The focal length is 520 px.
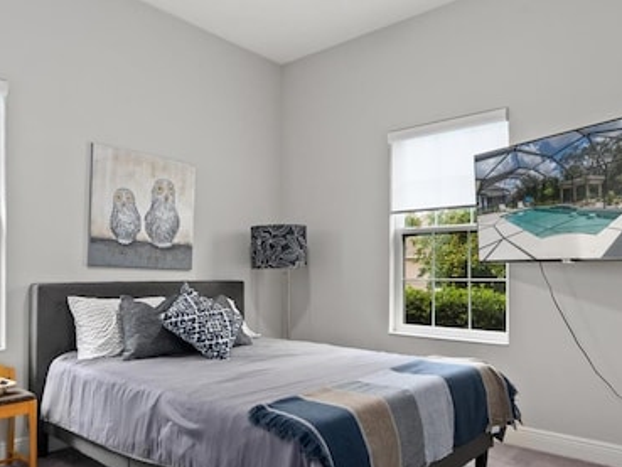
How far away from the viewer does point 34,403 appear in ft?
8.76

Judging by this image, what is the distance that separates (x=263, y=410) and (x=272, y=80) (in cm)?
369

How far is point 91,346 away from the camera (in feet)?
9.81

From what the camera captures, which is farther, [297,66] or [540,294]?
[297,66]

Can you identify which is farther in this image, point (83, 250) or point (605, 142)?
point (83, 250)

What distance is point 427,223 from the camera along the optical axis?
4.02 m

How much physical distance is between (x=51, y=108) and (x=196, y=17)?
4.62 ft

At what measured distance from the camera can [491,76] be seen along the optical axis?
3690mm

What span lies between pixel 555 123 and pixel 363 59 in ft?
5.45

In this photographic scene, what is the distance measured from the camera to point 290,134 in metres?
4.89

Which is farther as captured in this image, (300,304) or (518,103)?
(300,304)

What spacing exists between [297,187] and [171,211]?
1279 millimetres

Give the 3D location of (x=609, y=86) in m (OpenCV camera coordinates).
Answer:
(1.77, -0.86, 3.22)

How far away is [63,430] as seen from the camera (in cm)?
281

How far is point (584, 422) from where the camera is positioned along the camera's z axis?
3.16 meters

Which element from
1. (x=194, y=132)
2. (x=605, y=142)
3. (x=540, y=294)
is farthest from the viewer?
(x=194, y=132)

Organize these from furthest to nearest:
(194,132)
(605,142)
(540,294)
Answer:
1. (194,132)
2. (540,294)
3. (605,142)

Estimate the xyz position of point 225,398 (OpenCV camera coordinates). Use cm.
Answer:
(-35, 68, 208)

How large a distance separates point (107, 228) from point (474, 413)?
2585 mm

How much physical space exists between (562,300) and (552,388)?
560mm

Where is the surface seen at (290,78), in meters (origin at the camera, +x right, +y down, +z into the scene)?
(-0.20, -1.43, 4.93)

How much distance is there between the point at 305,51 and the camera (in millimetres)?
4714

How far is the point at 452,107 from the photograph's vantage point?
3.86 meters
